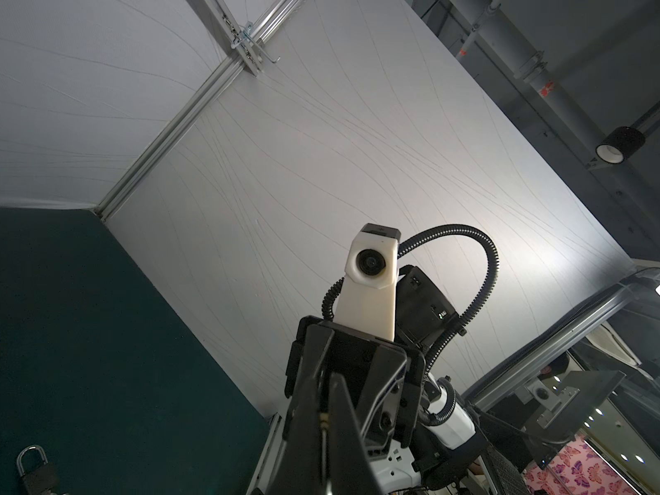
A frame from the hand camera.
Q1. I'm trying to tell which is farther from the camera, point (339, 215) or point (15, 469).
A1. Farther: point (339, 215)

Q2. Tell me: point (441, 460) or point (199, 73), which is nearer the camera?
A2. Looks like point (441, 460).

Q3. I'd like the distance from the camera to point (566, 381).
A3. Looks like 731 millimetres.

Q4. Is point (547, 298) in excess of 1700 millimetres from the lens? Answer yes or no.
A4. no

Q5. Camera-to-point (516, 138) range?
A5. Around 682 millimetres.

